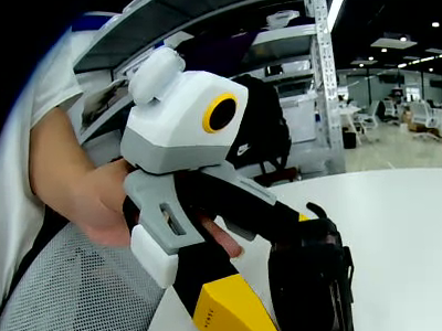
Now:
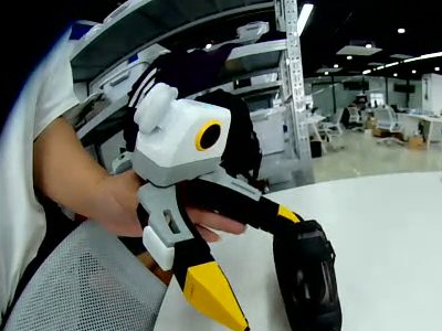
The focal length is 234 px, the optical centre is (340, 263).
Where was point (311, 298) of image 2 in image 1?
[318, 327]
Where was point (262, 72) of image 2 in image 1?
[293, 59]
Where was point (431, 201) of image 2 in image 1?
out of view
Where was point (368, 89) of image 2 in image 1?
[404, 83]
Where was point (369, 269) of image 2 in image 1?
[398, 281]
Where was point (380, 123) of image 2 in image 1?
[416, 117]
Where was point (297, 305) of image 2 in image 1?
[299, 330]
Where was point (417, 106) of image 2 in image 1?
out of view
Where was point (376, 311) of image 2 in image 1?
out of view
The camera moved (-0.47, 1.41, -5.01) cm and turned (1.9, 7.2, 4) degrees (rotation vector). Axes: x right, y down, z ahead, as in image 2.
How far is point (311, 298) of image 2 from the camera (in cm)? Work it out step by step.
Same point in image 1: (318, 327)
Lens distortion: small
Without the rotation = (318, 327) rotated by (-1.9, -7.2, -4) degrees = (292, 339)
Shift in y = 339 - 298 = 41 px
Pixels from centre = 339 - 263 = 76 px
Depth = (focal length * move down - pixels from centre * move ahead) / shift = (234 * 1.41 - 76 * (-5.01)) / 41 = (329.94 - (-380.76)) / 41 = 710.7 / 41 = 17.3 cm
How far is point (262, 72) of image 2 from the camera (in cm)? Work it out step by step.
Same point in image 1: (293, 59)
Lens distortion: too large to triangulate
Estimated depth: about 101.6 cm
